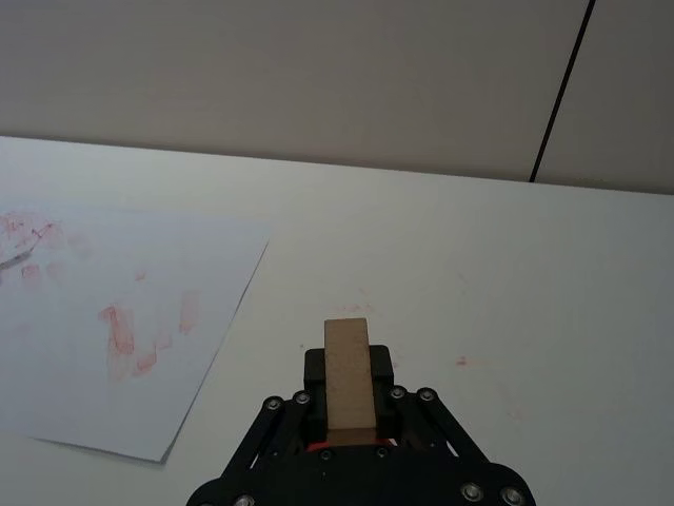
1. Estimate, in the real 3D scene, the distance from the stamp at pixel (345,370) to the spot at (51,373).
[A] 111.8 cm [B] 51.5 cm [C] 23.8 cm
C
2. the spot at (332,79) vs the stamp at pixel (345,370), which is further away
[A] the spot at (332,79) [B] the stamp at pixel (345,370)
A
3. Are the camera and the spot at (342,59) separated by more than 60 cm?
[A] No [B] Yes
A
